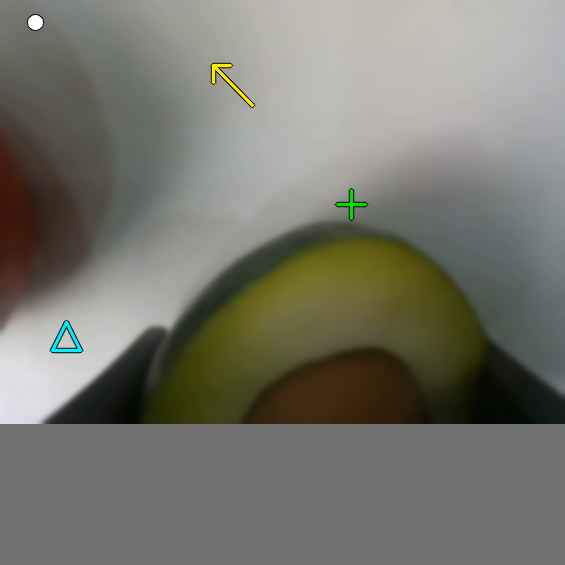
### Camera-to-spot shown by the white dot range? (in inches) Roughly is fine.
5 in

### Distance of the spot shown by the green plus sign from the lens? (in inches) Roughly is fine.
5 in

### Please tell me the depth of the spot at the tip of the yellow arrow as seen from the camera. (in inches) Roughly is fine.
5 in

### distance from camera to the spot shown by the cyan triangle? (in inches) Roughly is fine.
6 in

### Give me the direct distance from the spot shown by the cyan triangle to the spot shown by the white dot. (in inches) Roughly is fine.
3 in

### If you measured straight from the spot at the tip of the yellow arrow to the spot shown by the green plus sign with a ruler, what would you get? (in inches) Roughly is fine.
2 in

